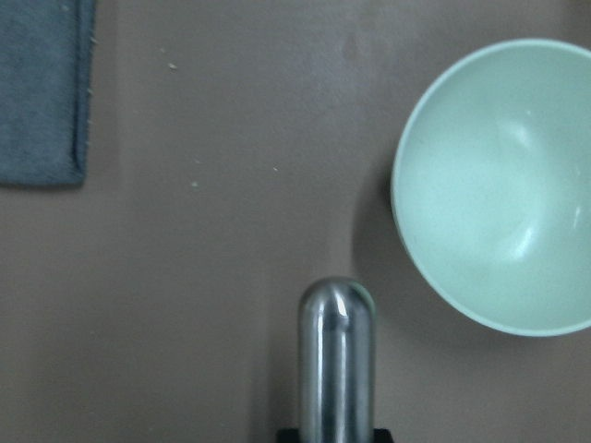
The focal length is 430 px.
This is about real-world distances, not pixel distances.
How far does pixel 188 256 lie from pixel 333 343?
0.14 metres

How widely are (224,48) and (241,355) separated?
0.577ft

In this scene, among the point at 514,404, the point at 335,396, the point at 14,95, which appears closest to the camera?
the point at 335,396

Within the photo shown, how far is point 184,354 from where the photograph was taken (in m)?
0.24

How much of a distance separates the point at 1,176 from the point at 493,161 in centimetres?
26.9

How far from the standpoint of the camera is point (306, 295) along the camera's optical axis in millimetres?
139

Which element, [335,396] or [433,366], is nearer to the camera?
[335,396]

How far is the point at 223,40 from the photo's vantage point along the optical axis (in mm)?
244

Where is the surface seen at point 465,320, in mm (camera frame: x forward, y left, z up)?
(249, -99, -59)

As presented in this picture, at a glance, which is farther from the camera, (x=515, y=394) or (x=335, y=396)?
(x=515, y=394)

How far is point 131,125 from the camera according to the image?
241 millimetres

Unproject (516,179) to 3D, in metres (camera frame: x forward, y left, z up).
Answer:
(0.241, -0.124, 0.023)

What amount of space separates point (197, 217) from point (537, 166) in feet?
0.63

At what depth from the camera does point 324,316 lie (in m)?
0.13

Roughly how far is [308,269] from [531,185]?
13.4 centimetres

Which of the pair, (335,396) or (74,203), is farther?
(74,203)

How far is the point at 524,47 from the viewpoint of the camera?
0.20 m

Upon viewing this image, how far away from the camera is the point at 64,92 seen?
9.03 inches

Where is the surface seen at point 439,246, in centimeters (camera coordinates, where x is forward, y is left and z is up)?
(23.2, -7.7, -1.5)

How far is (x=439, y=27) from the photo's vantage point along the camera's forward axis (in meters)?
0.25

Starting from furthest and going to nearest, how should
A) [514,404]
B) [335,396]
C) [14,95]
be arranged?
[514,404] > [14,95] > [335,396]

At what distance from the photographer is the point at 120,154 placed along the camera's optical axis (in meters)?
0.24

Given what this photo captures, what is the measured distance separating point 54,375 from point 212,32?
213mm
